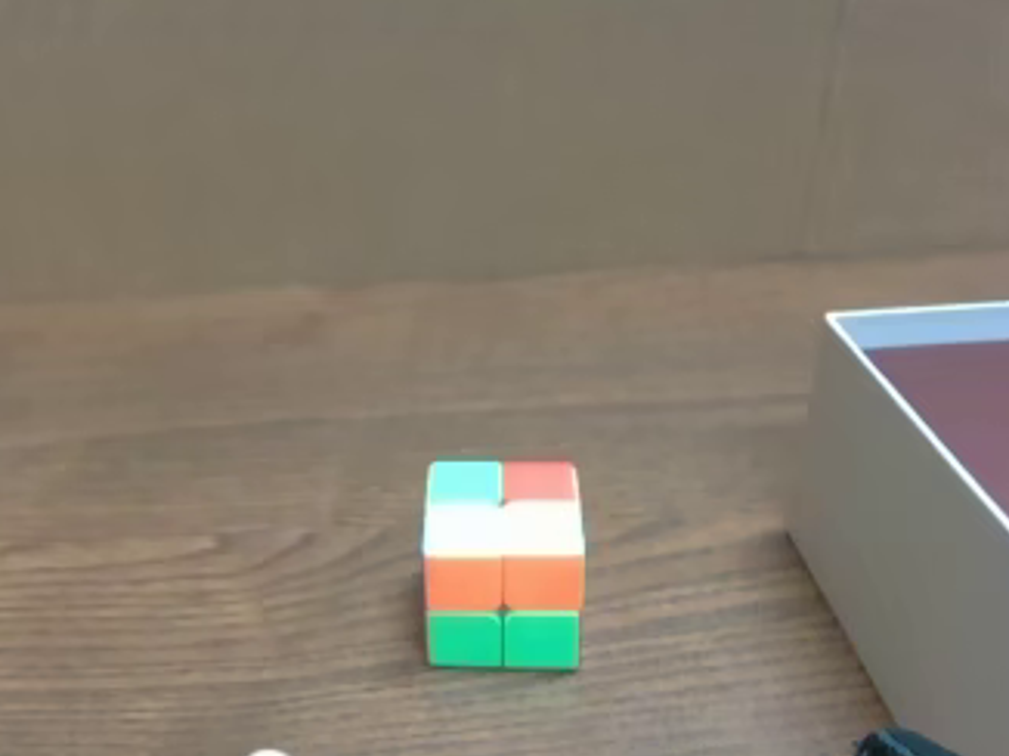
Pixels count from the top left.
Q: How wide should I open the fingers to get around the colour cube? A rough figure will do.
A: Approx. 5 centimeters.
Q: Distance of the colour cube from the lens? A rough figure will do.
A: Approx. 32 centimeters.
